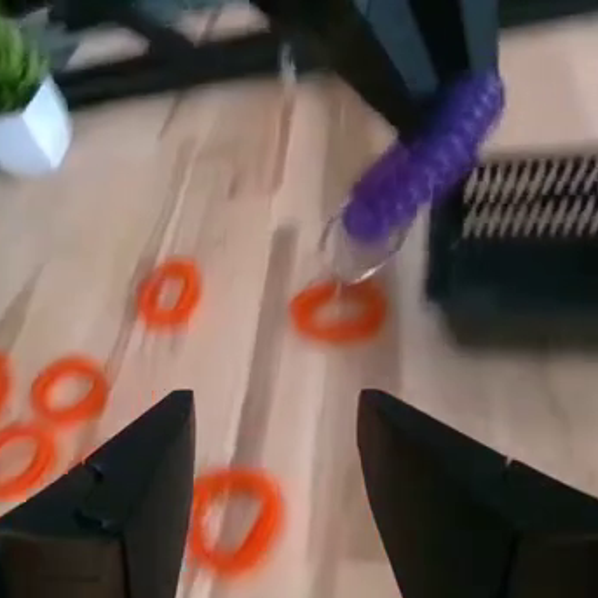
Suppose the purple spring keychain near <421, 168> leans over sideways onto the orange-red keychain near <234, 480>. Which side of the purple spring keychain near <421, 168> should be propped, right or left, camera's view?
left
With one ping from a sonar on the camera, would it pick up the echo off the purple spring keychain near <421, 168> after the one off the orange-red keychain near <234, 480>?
no
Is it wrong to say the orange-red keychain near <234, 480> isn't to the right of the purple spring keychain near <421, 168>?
no
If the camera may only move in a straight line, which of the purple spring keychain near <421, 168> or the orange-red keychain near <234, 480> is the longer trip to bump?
the orange-red keychain
